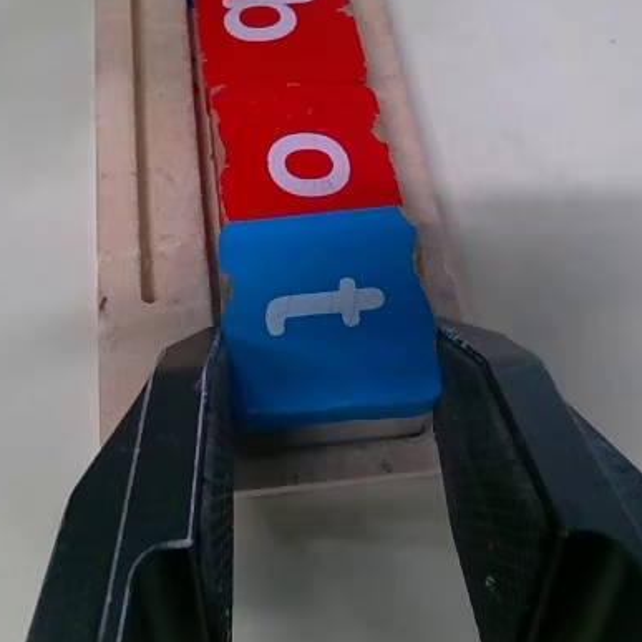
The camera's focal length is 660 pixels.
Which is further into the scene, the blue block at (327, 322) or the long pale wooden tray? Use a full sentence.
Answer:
Comparing the long pale wooden tray and the blue block at (327, 322), the more distant object is the long pale wooden tray.
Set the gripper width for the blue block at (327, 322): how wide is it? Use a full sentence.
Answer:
In reality, the blue block at (327, 322) is 3.0 cm wide.
